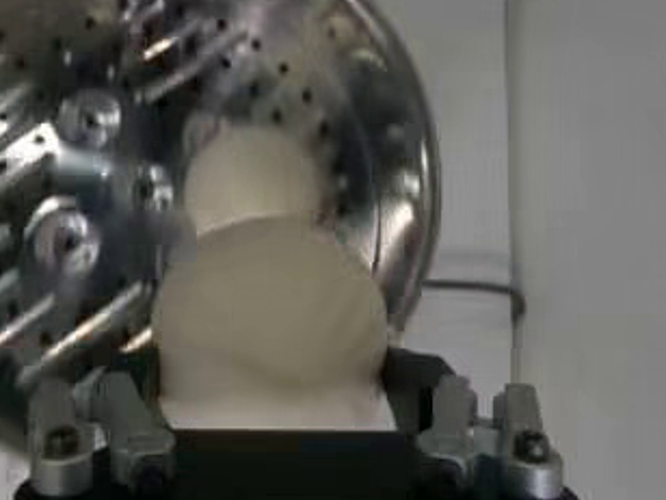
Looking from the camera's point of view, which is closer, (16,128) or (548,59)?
(16,128)

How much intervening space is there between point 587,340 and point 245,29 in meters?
0.327

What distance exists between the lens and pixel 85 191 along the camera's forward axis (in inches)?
15.07

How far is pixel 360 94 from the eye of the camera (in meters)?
0.411

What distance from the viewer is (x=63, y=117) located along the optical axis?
38.8 centimetres

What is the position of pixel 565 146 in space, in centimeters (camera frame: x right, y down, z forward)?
(18.6, -8.5, 59.6)

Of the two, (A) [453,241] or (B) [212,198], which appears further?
(A) [453,241]

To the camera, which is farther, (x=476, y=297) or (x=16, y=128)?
(x=476, y=297)

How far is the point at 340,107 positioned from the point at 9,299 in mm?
220

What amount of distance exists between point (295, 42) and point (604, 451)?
34.0 centimetres

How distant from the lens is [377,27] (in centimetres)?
38.2

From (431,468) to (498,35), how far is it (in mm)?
600

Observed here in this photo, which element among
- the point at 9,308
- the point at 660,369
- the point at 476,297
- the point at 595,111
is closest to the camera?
the point at 9,308

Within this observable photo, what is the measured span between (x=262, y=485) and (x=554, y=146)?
517mm

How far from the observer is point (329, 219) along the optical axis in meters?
0.420

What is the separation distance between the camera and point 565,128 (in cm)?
59.9

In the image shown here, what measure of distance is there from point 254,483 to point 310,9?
315 millimetres

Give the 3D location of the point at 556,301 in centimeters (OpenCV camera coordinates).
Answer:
(17.1, 3.9, 58.0)

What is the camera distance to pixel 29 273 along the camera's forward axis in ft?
1.195

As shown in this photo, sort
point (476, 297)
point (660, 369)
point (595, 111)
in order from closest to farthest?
point (660, 369) → point (595, 111) → point (476, 297)

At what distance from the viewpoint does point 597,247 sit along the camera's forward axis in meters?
0.542

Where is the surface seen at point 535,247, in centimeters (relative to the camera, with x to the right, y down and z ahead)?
(16.4, -0.3, 61.3)

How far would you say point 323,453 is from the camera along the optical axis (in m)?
0.164
